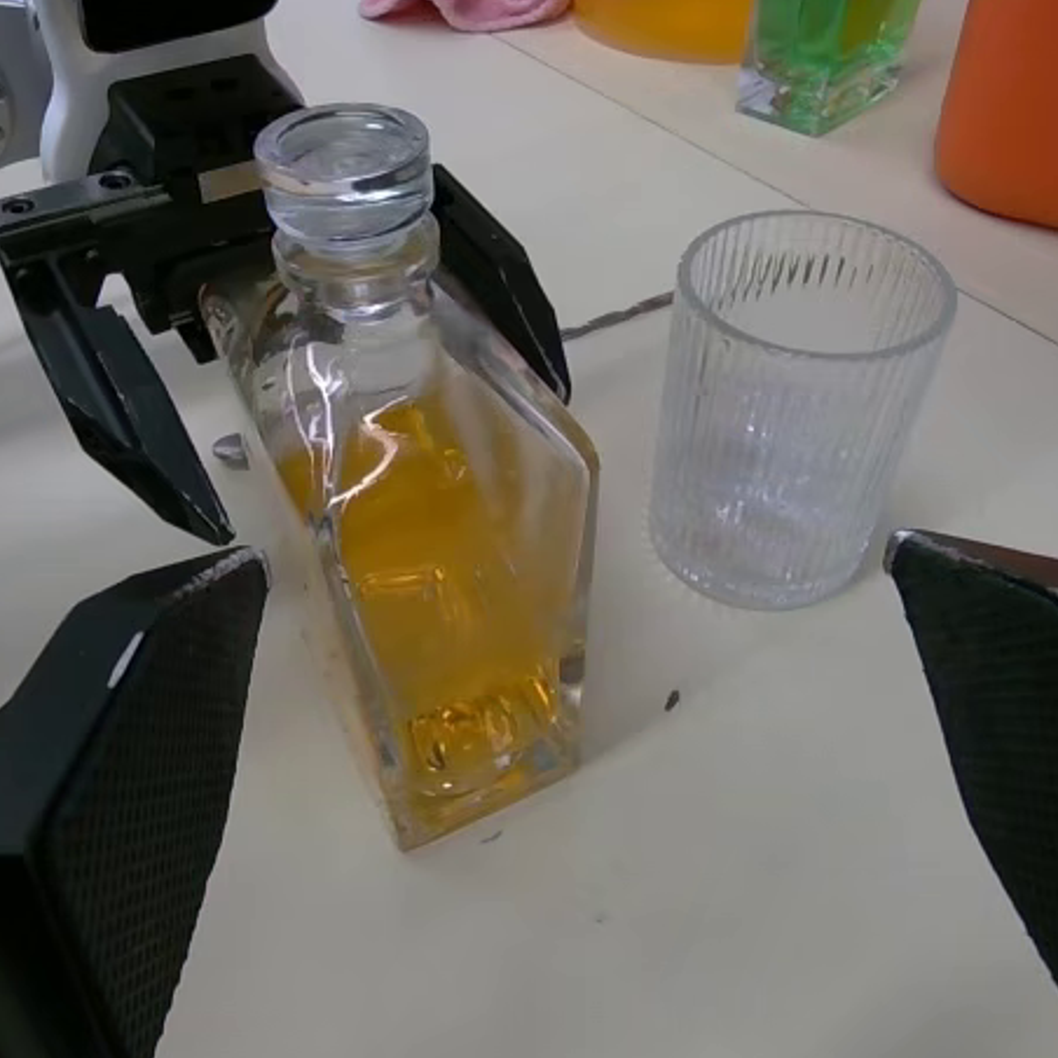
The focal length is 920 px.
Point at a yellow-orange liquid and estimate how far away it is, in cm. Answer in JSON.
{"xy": [431, 509], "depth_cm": 16.1}
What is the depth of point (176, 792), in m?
0.076
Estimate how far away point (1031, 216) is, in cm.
40.7
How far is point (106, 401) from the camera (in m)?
0.170
